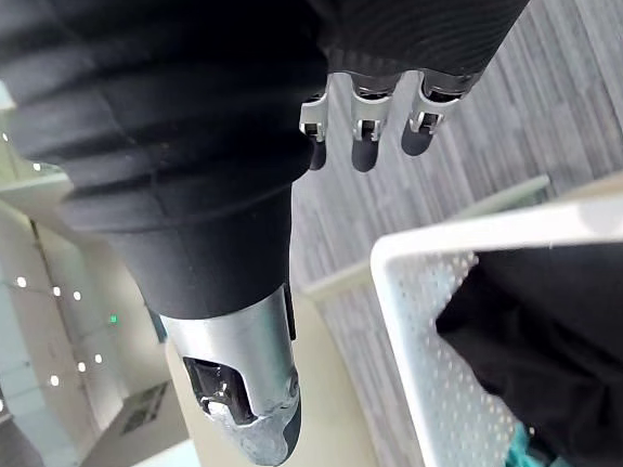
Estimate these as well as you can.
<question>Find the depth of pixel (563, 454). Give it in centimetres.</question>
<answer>About 22.4 cm.</answer>
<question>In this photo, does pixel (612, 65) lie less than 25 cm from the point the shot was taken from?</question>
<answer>no</answer>
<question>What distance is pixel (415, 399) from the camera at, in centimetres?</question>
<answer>It's roughly 27.4 cm from the lens.</answer>
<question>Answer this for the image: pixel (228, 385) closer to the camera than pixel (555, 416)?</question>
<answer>yes</answer>
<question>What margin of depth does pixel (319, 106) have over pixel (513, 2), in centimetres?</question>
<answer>Pixel (319, 106) is 8.1 cm farther back.</answer>
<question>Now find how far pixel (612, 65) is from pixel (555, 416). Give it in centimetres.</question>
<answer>Looks like 56.1 cm.</answer>
